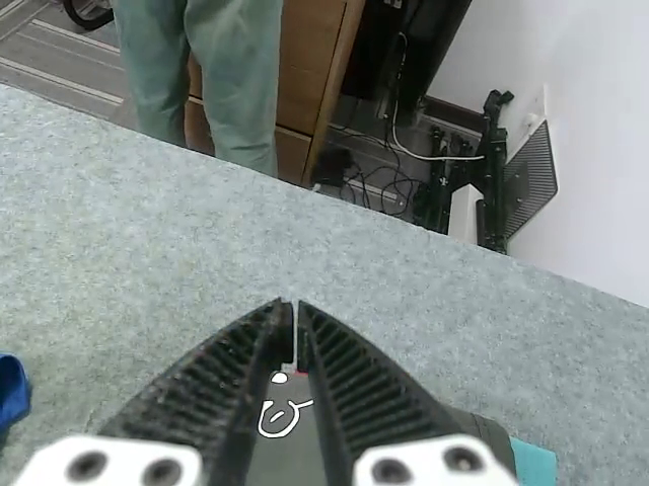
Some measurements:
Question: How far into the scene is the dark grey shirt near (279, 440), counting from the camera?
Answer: 29.4cm.

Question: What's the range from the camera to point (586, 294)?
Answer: 46.4cm.

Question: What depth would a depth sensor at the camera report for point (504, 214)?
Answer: 114.1cm.

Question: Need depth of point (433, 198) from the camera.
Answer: 133.5cm.

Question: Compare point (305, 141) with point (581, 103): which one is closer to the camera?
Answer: Point (581, 103).

